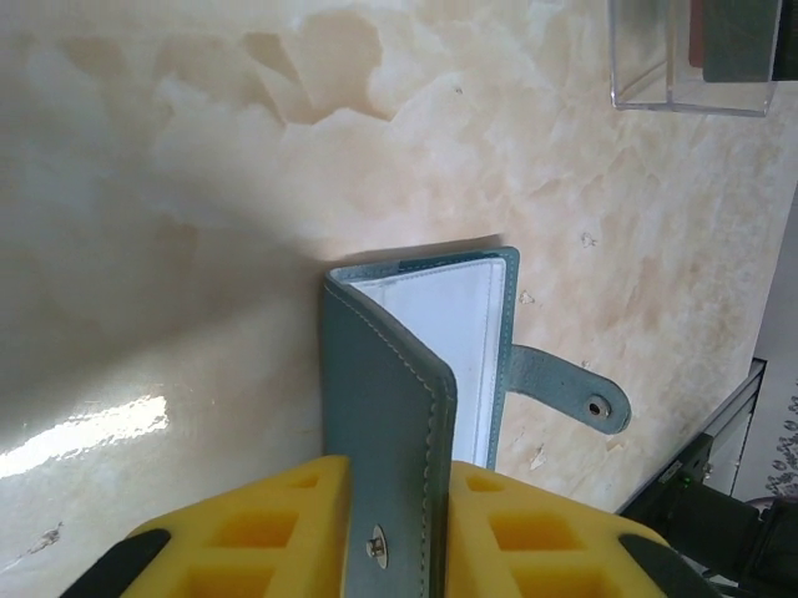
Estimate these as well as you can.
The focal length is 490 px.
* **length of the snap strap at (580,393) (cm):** 5
